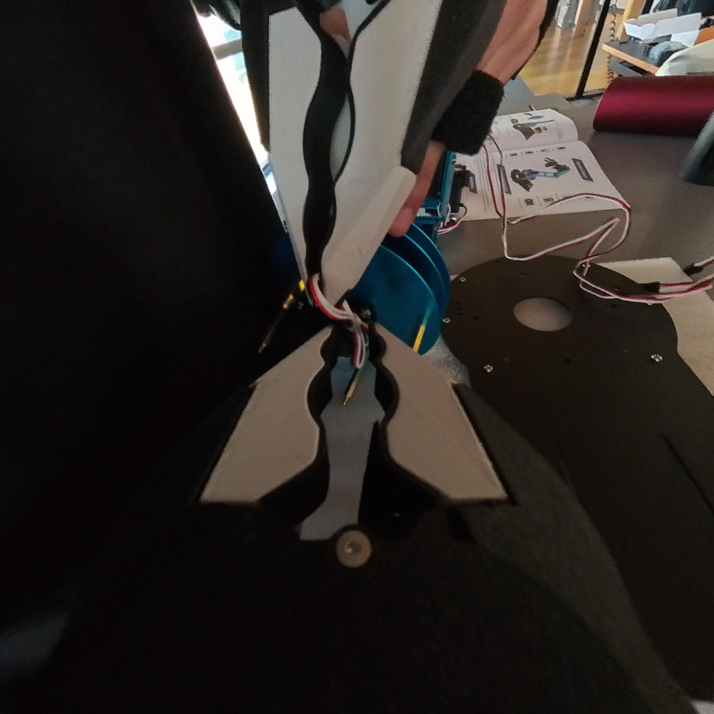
In this image, the depth of the black plate @ (579, 367) is roughly 20.1 cm.
In this image, the depth of the blue discs @ (402, 293) is roughly 17.2 cm.
In this image, the depth of the surface at (279, 310) is roughly 22.3 cm.
In this image, the depth of the surface at (573, 383) is roughly 19.5 cm.
In this image, the depth of the surface at (581, 157) is roughly 41.6 cm.
In this image, the depth of the surface at (366, 96) is roughly 9.6 cm.
